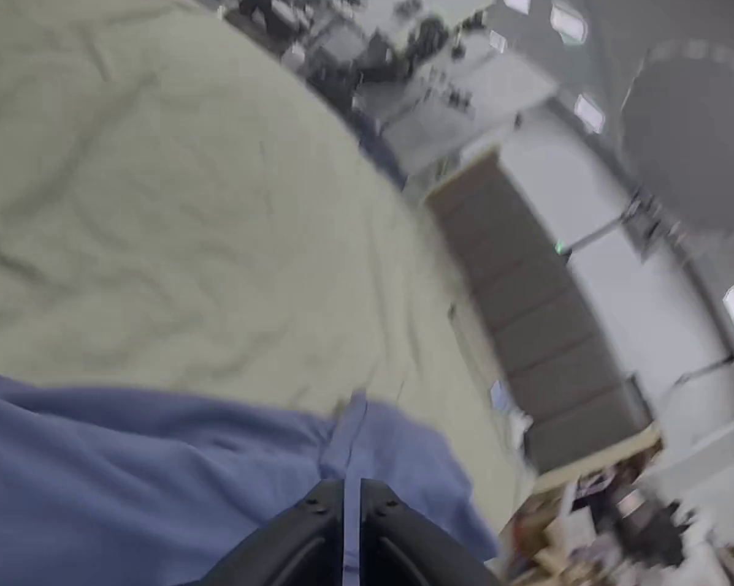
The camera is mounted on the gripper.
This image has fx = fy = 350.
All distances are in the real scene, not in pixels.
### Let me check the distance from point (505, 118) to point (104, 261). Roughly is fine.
approx. 321 centimetres

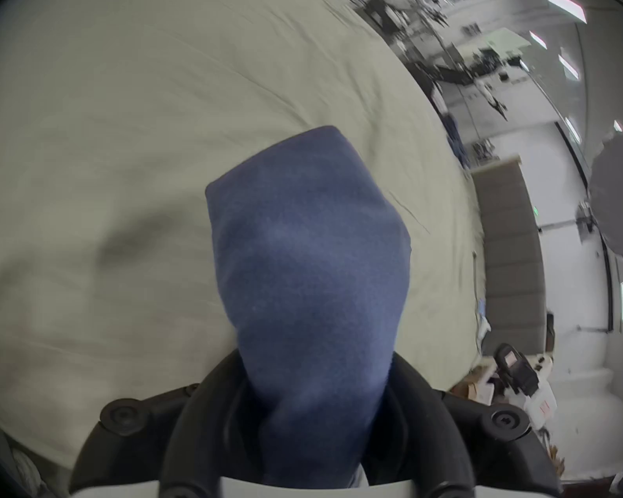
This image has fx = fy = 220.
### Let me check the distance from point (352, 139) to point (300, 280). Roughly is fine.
approx. 28 centimetres

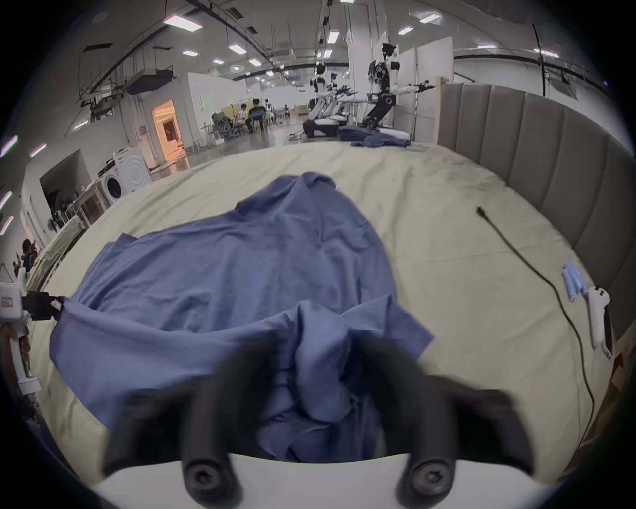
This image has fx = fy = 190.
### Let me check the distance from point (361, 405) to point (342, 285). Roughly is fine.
approx. 11 centimetres

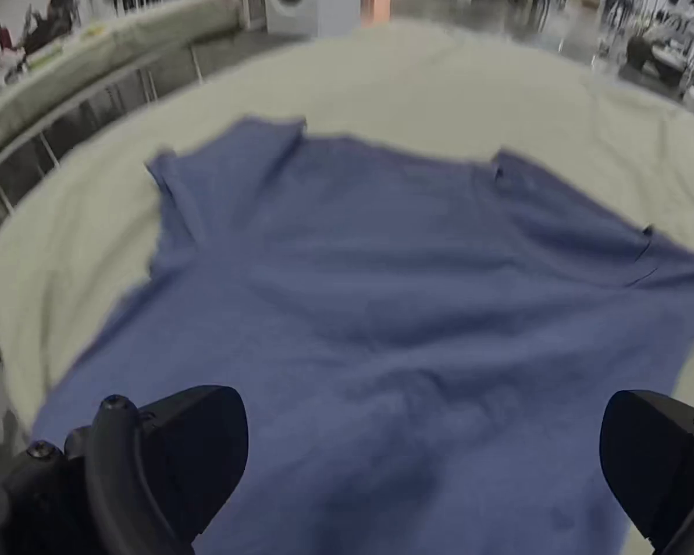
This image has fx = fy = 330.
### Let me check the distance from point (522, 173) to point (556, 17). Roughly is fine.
approx. 642 centimetres

